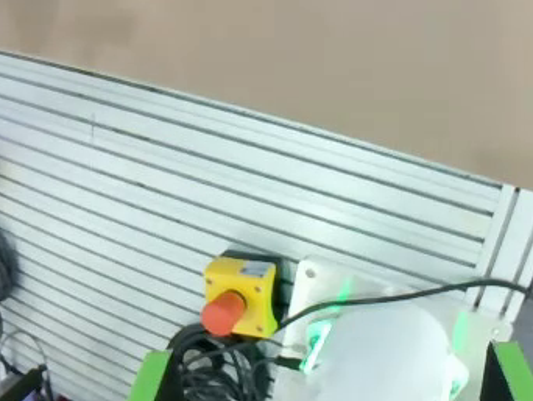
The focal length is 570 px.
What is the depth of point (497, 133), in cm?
38.7
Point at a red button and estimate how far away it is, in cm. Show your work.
Pixel: (222, 312)
Opposite edges: (211, 331), (235, 292)
Size in the image = sqrt((235 - 211)^2 + (331 - 292)^2) = 46 px
Real size: about 4.8 cm
Depth = focal length * real size / size in the image = 570 * 4.8 / 46 = 59.5 cm
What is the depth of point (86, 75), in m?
0.630
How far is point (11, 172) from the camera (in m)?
0.726
